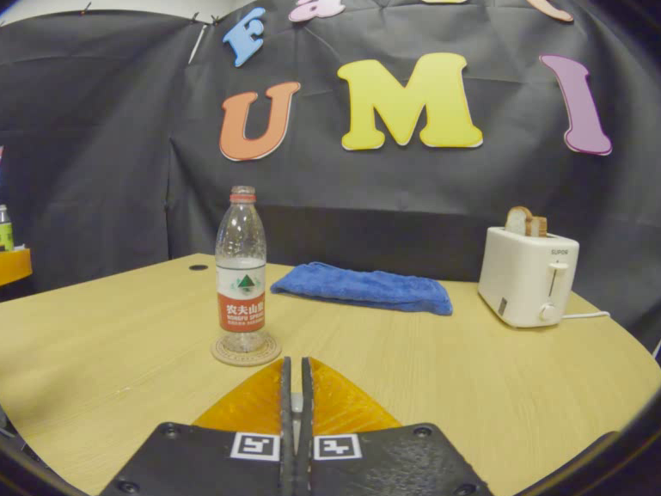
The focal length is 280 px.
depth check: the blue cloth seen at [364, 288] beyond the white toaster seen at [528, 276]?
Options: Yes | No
Yes
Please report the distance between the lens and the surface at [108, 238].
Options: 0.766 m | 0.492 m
0.766 m
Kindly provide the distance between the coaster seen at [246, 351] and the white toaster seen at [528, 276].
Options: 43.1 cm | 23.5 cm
43.1 cm
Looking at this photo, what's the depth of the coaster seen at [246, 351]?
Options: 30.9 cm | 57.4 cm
30.9 cm
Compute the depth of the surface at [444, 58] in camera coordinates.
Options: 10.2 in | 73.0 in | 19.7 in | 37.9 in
19.7 in
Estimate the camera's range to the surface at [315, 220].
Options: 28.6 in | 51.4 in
28.6 in
